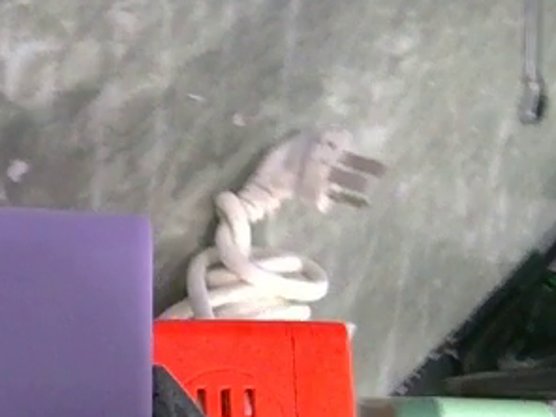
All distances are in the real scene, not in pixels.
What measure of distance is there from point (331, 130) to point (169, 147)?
106 mm

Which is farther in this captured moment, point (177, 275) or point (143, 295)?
point (177, 275)

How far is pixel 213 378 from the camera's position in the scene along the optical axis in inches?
8.30

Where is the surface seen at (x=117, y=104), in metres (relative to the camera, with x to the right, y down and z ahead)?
(-0.058, -0.038, 0.295)

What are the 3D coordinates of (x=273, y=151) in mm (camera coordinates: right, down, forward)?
(-4, -25, 373)

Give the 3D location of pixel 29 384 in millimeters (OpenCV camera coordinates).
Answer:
(-35, 25, 111)

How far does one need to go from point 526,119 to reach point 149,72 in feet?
1.073

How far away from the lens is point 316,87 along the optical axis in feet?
1.270

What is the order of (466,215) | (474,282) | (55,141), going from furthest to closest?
(474,282) → (466,215) → (55,141)

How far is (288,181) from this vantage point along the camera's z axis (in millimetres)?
386

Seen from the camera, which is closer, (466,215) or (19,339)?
(19,339)

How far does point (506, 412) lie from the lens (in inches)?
9.31

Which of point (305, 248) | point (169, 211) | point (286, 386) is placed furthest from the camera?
point (305, 248)

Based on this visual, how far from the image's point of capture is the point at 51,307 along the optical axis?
116 mm

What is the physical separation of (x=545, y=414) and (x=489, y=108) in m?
0.313

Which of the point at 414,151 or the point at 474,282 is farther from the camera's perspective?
the point at 474,282

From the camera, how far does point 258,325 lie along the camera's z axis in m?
0.220

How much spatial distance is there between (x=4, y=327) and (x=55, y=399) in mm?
13

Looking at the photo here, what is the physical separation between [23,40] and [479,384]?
0.179 m

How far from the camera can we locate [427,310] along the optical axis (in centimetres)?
52.8

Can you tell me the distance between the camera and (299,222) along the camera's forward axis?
1.314 feet

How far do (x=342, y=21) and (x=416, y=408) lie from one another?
0.692 feet

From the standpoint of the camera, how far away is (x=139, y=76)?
0.300 metres
